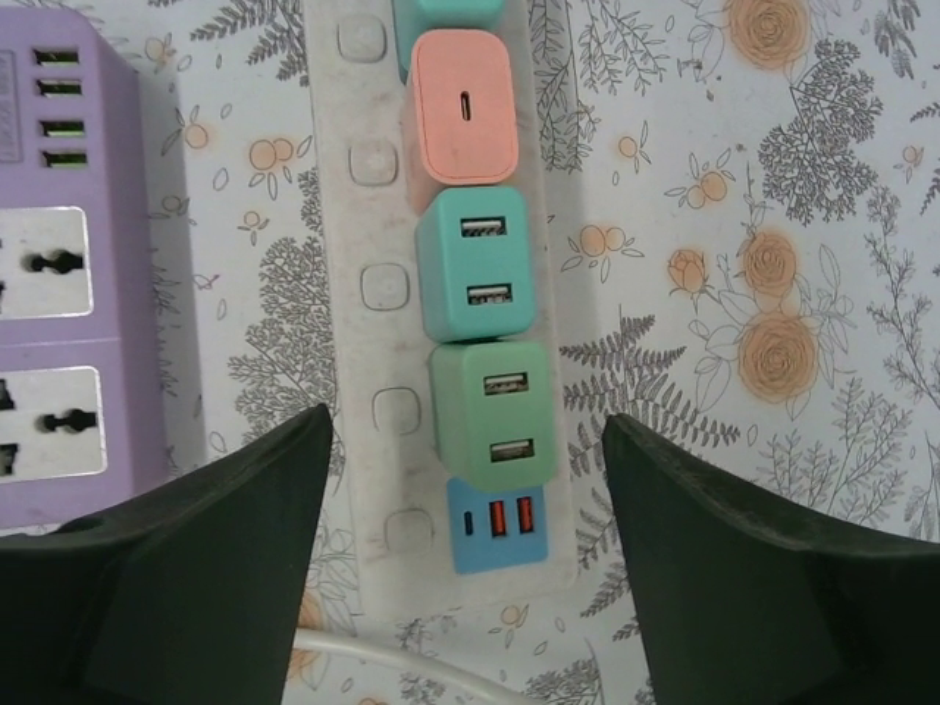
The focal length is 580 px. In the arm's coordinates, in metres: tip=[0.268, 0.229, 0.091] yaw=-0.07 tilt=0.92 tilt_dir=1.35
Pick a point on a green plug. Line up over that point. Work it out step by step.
Green plug: at (495, 411)
Spot straight below the gripper: (464, 423)
Gap right in the image ≈ 0.009 m
Gap up in the image ≈ 0.003 m
Image right, in the arm's axes = (cos(yaw), sin(yaw)) = (cos(-0.07), sin(-0.07)) = (0.998, -0.070)
Image up, in the arm's axes = (-sin(yaw), cos(yaw)) = (0.070, 0.998)
Move = gap right × image right + gap up × image up = 0.009 × (0.998, -0.070) + 0.003 × (0.070, 0.998) = (0.009, 0.002) m
Goal = tip + move = (0.268, 0.229) + (0.009, 0.002) = (0.277, 0.231) m
Distance to move = √(0.009² + 0.002²) = 0.009 m
Lined up already (within 0.02 m)? 0.009 < 0.02, so yes
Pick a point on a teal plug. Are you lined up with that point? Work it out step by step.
Teal plug: at (473, 265)
Spot straight below the gripper: (464, 423)
Gap right in the image ≈ 0.002 m
Gap up in the image ≈ 0.041 m
Image right, in the arm's axes = (cos(yaw), sin(yaw)) = (cos(-0.07), sin(-0.07)) = (0.998, -0.070)
Image up, in the arm's axes = (-sin(yaw), cos(yaw)) = (0.070, 0.998)
Move = gap right × image right + gap up × image up = 0.002 × (0.998, -0.070) + 0.041 × (0.070, 0.998) = (0.005, 0.041) m
Goal = tip + move = (0.268, 0.229) + (0.005, 0.041) = (0.273, 0.270) m
Distance to move = √(0.005² + 0.041²) = 0.041 m
Lined up (within 0.02 m)? 0.041 ≥ 0.02, so no
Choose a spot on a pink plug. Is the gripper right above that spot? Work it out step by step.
Pink plug: at (467, 106)
Spot straight below the gripper: (464, 423)
Gap right in the image ≈ 0.001 m
Gap up in the image ≈ 0.086 m
Image right, in the arm's axes = (cos(yaw), sin(yaw)) = (cos(-0.07), sin(-0.07)) = (0.998, -0.070)
Image up, in the arm's axes = (-sin(yaw), cos(yaw)) = (0.070, 0.998)
Move = gap right × image right + gap up × image up = 0.001 × (0.998, -0.070) + 0.086 × (0.070, 0.998) = (0.007, 0.086) m
Goal = tip + move = (0.268, 0.229) + (0.007, 0.086) = (0.275, 0.315) m
Distance to move = √(0.007² + 0.086²) = 0.086 m
Lined up (within 0.02 m)? 0.086 ≥ 0.02, so no
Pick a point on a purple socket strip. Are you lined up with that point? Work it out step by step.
Purple socket strip: at (59, 279)
Spot straight below the gripper: (464, 423)
Gap right in the image ≈ -0.118 m
Gap up in the image ≈ 0.041 m
Image right, in the arm's axes = (cos(yaw), sin(yaw)) = (cos(-0.07), sin(-0.07)) = (0.998, -0.070)
Image up, in the arm's axes = (-sin(yaw), cos(yaw)) = (0.070, 0.998)
Move = gap right × image right + gap up × image up = -0.118 × (0.998, -0.070) + 0.041 × (0.070, 0.998) = (-0.115, 0.049) m
Goal = tip + move = (0.268, 0.229) + (-0.115, 0.049) = (0.153, 0.278) m
Distance to move = √((-0.115)² + 0.049²) = 0.125 m
Lined up (within 0.02 m)? 0.125 ≥ 0.02, so no
